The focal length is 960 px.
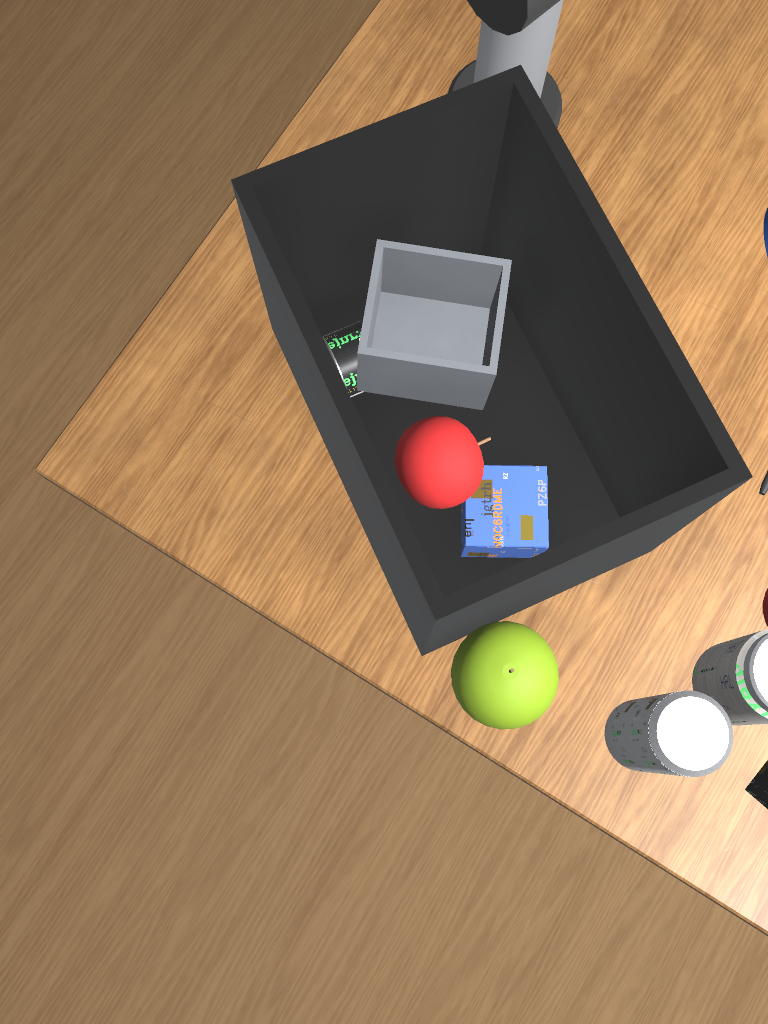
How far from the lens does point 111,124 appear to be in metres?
1.883

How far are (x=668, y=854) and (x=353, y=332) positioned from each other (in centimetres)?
45.9

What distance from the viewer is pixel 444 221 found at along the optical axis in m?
0.741

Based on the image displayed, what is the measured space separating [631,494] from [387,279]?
24.5 centimetres

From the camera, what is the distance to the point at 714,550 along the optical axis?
30.01 inches

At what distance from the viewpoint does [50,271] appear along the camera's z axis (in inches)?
71.24

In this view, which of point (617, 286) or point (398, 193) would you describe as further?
point (398, 193)

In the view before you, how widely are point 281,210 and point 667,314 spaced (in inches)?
14.03

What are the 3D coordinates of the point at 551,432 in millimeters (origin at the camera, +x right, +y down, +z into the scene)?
(137, -65, 783)

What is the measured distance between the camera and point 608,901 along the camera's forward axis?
1.545 metres

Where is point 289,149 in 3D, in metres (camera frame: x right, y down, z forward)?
(-0.083, -0.320, 0.848)

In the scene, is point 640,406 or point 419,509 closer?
point 640,406

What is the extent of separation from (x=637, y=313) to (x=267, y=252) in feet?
0.744

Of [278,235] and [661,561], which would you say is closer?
[278,235]

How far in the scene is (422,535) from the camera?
76.3 centimetres

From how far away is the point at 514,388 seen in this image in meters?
0.792

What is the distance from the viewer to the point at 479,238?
31.28 inches
